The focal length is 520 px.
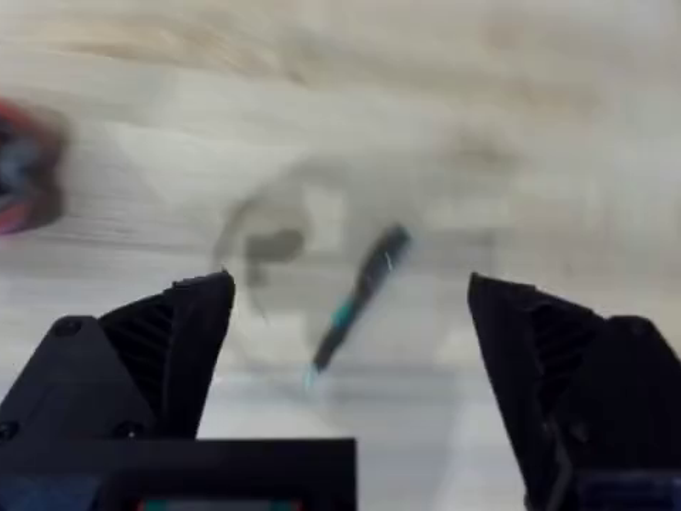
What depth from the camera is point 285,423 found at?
0.41 metres

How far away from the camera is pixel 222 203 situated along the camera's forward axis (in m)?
0.39

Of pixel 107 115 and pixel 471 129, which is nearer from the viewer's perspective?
pixel 107 115

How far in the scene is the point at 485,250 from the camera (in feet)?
1.37

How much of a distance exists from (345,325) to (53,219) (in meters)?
0.23

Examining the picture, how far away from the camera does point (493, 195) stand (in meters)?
0.41

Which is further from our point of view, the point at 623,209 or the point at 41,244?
the point at 623,209

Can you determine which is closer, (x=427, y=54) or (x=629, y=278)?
(x=427, y=54)

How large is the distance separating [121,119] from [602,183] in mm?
379

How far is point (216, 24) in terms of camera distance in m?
0.38

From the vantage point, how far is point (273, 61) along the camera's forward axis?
385 millimetres

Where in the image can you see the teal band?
(342,315)

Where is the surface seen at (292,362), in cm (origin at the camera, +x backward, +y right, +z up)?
(-40.7, -3.7, -8.4)

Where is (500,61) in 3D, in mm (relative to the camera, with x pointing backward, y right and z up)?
(-406, 126, 153)

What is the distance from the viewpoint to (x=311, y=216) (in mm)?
398

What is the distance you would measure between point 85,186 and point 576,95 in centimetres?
38.5

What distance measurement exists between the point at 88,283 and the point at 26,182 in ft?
0.27

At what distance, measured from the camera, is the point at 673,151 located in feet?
1.41
